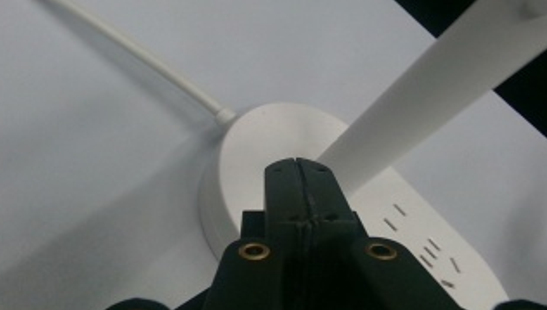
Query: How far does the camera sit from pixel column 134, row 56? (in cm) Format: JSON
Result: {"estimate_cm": 19.7}
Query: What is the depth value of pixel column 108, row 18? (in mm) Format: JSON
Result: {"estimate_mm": 218}
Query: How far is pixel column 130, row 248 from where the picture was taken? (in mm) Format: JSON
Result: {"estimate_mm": 153}
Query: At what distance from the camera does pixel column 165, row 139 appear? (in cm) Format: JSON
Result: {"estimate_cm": 18.9}
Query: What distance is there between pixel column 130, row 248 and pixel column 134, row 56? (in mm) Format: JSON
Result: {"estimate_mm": 102}
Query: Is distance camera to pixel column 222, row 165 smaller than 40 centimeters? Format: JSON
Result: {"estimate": true}
